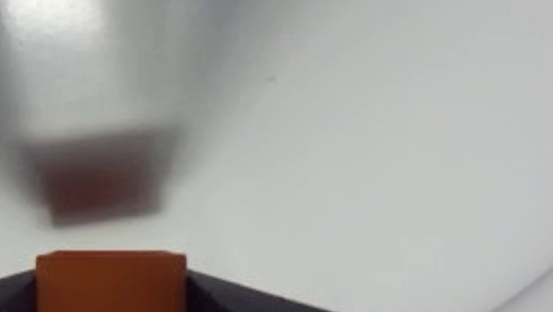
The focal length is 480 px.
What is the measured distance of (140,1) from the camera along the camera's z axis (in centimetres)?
7.6

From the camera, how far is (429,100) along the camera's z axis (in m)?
0.133

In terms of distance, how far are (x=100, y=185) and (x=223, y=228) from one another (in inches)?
1.88

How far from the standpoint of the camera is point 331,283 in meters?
0.232

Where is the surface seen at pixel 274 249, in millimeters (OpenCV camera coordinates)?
(0, 33, 174)

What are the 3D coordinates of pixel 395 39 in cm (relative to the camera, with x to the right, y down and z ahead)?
(2.9, -2.6, 10.8)

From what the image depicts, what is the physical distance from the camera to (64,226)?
11.9 centimetres

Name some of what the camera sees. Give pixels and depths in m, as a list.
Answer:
- orange brick (111, 302): 0.090 m

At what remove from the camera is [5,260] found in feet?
0.401

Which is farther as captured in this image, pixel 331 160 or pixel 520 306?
pixel 520 306

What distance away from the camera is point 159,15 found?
0.079m

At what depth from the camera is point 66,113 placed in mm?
89

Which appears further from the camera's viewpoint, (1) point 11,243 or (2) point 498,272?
(2) point 498,272

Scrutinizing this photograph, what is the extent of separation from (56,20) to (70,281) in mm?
51

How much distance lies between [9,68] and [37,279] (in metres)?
0.042

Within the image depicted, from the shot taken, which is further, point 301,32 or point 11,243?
point 11,243

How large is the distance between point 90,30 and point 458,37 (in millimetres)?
89

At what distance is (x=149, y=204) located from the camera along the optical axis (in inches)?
4.87
